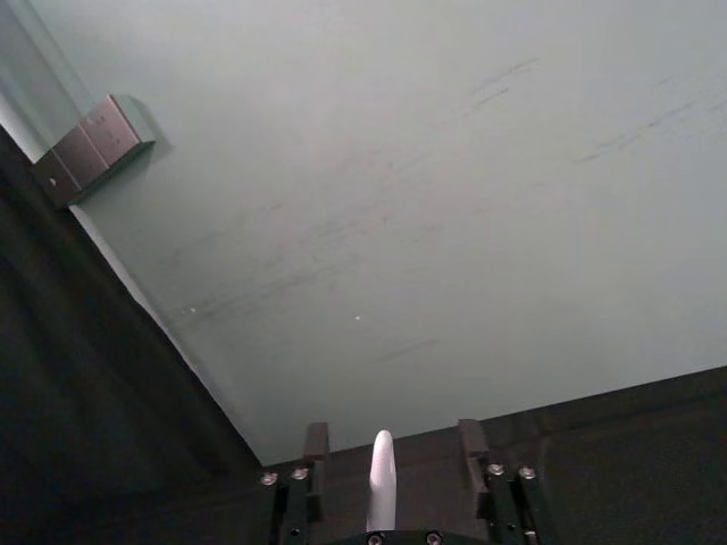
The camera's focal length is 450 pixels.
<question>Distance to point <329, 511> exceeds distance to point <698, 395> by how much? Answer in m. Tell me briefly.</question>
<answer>by 0.091 m</answer>
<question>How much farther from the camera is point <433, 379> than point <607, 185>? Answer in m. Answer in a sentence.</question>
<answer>I'd say 0.205 m.</answer>
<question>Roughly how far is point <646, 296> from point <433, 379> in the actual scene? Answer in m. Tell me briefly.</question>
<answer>Around 0.369 m, point to point.</answer>
